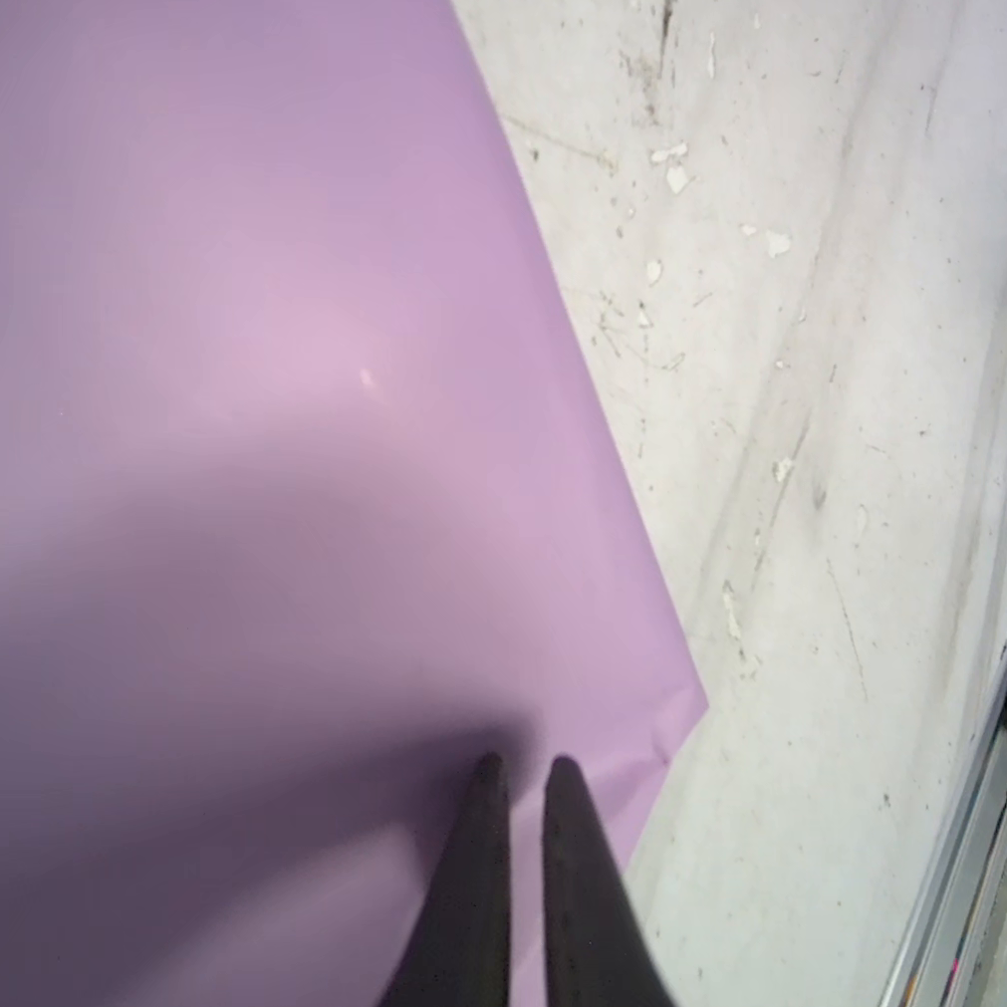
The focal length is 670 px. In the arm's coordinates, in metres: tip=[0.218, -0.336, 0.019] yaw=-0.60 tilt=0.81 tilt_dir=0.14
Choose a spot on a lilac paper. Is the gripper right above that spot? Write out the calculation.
Lilac paper: at (76, 69)
Going straight down, the gripper lands at: (497, 783)
Offset right in the picture ≈ -0.055 m
Offset up in the picture ≈ 0.077 m
Picture right, in the arm's axes = (cos(yaw), sin(yaw)) = (cos(-0.60), sin(-0.60)) = (0.825, -0.565)
Picture up, in the arm's axes = (-sin(yaw), cos(yaw)) = (0.565, 0.825)
Move = offset right × picture right + offset up × picture up = -0.055 × (0.825, -0.565) + 0.077 × (0.565, 0.825) = (-0.002, 0.095) m
Target = tip + move = (0.218, -0.336) + (-0.002, 0.095) = (0.216, -0.241) m
Distance to move = √((-0.002)² + 0.095²) = 0.095 m
Lined up (within 0.02 m)? 0.095 ≥ 0.02, so no
